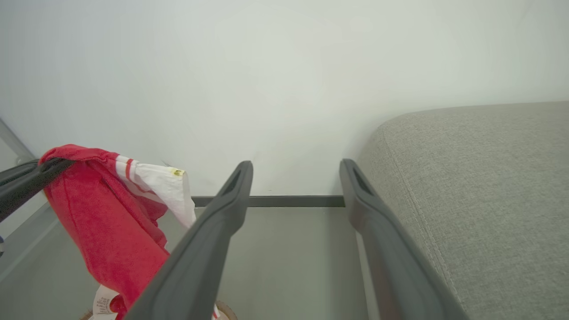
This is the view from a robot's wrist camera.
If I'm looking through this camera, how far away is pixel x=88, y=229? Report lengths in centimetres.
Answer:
Estimated at 19.1cm.
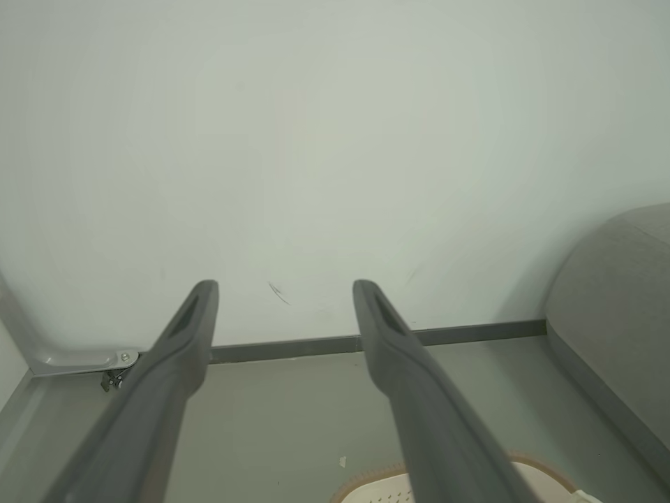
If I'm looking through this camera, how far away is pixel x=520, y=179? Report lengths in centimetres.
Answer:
Estimated at 59.1cm.
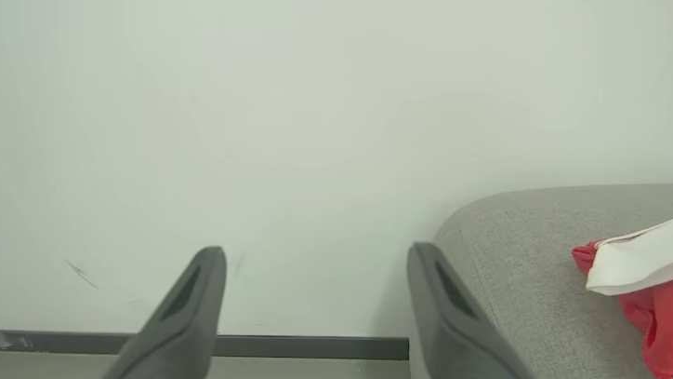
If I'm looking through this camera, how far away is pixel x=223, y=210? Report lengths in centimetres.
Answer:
Estimated at 61.3cm.
